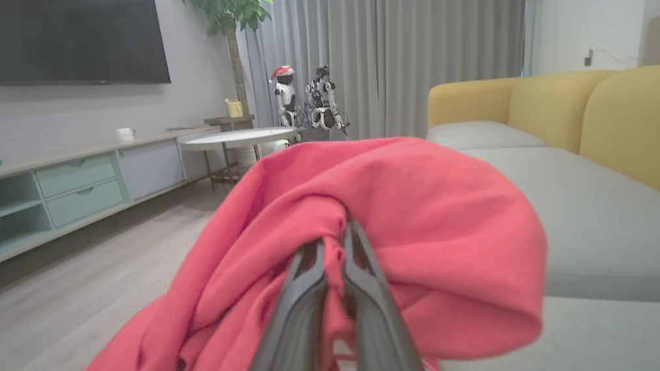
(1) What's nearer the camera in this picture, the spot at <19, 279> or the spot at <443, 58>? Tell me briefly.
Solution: The spot at <19, 279> is nearer.
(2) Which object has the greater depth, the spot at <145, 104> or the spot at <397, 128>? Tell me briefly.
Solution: The spot at <397, 128> is farther.
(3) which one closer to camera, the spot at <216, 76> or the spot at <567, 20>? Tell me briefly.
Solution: That's the spot at <567, 20>.
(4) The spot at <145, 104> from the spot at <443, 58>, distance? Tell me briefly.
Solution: I get 2.94m.
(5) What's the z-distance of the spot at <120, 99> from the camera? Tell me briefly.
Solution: It's roughly 2.27m from the lens.
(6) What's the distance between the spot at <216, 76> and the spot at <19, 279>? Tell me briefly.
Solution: Straight line: 2.49m.
